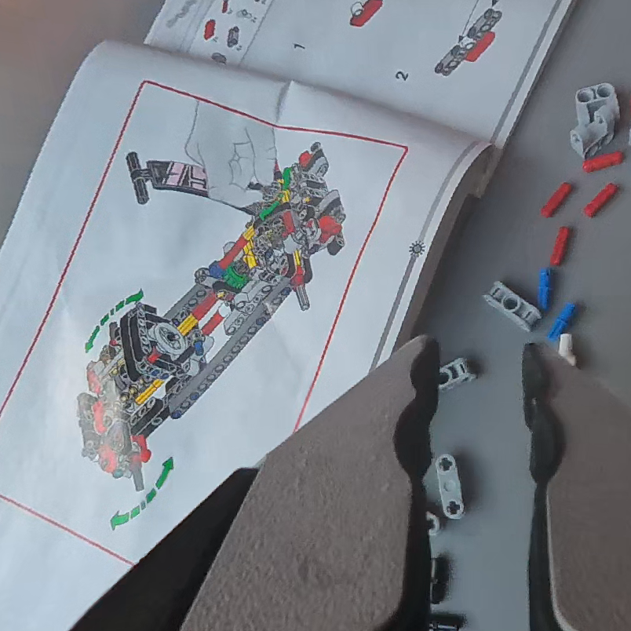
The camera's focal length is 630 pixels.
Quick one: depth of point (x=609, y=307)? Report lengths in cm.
22.2 cm.
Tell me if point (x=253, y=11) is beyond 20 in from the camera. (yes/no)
No.
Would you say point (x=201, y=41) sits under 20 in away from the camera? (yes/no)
Yes.
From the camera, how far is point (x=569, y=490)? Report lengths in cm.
8.1 cm.
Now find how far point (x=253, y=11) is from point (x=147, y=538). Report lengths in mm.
242 mm.
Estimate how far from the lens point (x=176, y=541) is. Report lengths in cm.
8.6 cm.
